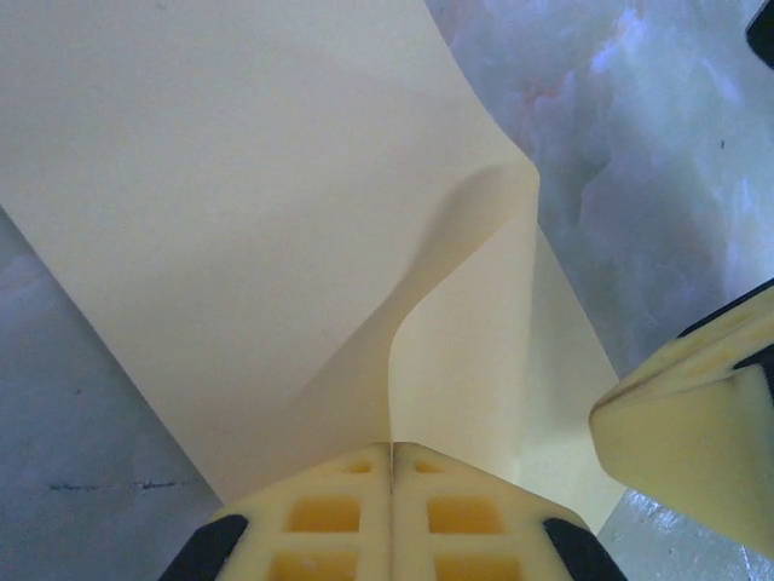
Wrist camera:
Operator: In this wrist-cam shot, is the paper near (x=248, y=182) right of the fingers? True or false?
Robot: false
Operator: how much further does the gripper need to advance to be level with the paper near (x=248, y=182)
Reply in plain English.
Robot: Still 2.0 cm.
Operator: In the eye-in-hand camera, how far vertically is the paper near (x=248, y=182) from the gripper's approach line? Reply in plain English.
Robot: 4.6 cm up in the tool frame.
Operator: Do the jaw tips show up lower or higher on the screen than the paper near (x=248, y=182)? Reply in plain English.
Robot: The jaw tips are lower in the 2D image.
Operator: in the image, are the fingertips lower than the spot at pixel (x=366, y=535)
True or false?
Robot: False.
